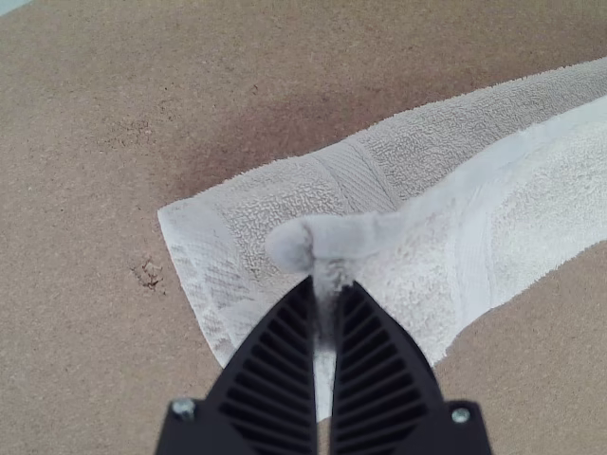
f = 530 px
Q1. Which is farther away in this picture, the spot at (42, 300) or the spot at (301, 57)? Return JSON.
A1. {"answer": "spot at (301, 57)"}

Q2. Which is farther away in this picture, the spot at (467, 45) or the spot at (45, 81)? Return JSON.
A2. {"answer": "spot at (467, 45)"}

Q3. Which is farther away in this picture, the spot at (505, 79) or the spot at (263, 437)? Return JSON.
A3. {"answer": "spot at (505, 79)"}

